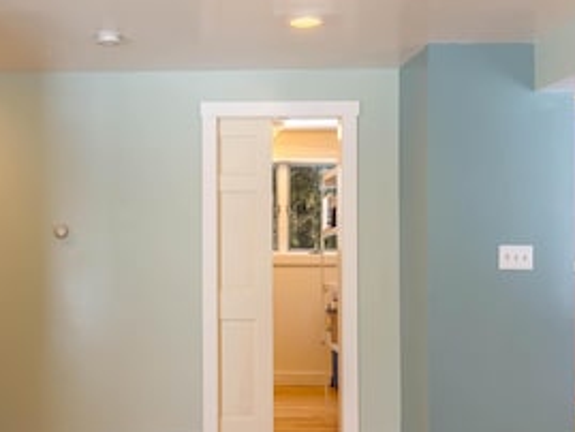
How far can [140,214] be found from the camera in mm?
4741

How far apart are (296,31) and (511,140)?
1.25 m

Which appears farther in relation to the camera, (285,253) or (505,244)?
(285,253)

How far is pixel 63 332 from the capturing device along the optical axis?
463 centimetres

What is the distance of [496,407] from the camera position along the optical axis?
14.2 feet

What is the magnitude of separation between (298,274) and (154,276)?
3.17 meters

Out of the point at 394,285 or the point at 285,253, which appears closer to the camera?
the point at 394,285

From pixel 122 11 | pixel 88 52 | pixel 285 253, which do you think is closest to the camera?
pixel 122 11

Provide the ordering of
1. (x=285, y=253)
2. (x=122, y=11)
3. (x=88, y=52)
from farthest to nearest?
(x=285, y=253) → (x=88, y=52) → (x=122, y=11)

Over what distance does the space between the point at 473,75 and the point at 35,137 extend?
92.5 inches

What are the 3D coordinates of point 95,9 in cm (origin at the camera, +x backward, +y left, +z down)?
(-356, 81, -86)

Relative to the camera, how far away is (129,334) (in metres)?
4.68

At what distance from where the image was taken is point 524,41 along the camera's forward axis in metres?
4.42

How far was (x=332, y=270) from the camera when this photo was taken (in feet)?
25.5

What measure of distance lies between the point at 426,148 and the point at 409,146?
1.02ft

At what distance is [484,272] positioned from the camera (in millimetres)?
4381

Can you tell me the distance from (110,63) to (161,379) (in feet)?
5.77

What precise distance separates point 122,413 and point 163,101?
177 centimetres

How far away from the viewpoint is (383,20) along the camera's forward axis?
154 inches

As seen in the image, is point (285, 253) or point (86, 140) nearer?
point (86, 140)

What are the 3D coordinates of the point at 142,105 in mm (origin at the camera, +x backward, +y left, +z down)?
(-4769, 822, -616)

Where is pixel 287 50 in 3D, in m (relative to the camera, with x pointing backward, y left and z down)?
(-4.36, 0.01, -0.82)

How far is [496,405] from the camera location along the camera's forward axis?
433 centimetres
